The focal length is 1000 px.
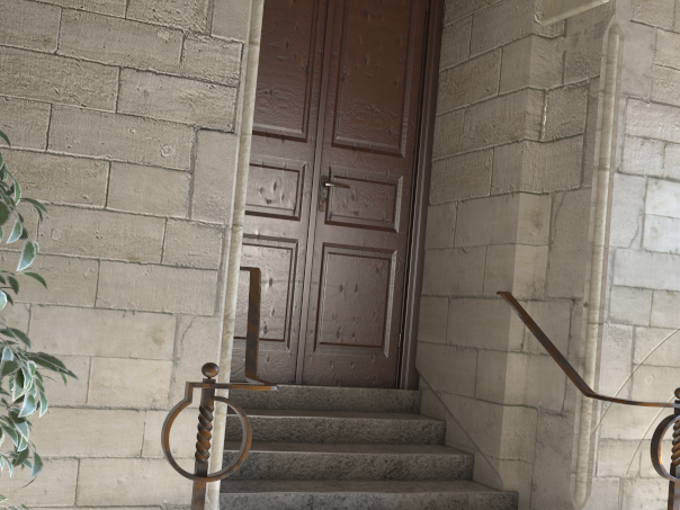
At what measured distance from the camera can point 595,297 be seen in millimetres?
3457

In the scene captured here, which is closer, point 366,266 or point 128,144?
point 128,144

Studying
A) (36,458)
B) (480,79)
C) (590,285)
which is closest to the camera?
(36,458)

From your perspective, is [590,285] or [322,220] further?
[322,220]

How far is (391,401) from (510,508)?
32.7 inches

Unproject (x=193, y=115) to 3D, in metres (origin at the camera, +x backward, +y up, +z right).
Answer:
(-2.92, 0.40, -0.42)

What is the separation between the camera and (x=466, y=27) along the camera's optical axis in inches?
170

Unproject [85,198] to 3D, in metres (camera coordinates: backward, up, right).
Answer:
(-2.80, 0.16, -0.70)

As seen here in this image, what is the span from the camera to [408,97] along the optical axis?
451 cm

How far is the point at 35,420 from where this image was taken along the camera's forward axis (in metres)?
2.75

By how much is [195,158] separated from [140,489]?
0.95 m

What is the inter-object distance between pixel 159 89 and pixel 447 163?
5.86ft

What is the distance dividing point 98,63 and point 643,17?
193cm

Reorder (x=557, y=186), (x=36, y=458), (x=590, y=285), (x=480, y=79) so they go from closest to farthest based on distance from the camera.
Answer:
(x=36, y=458) < (x=590, y=285) < (x=557, y=186) < (x=480, y=79)

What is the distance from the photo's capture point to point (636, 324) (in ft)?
11.5

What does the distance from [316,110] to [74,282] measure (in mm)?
1813

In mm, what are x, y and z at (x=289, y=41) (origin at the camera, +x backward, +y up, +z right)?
(-4304, 917, -213)

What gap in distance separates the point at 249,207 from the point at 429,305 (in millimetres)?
900

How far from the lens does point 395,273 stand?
4472 mm

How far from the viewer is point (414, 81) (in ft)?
14.8

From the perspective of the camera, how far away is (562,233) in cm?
365

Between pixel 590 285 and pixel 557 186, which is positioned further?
pixel 557 186

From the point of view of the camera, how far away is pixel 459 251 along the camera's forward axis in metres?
4.19
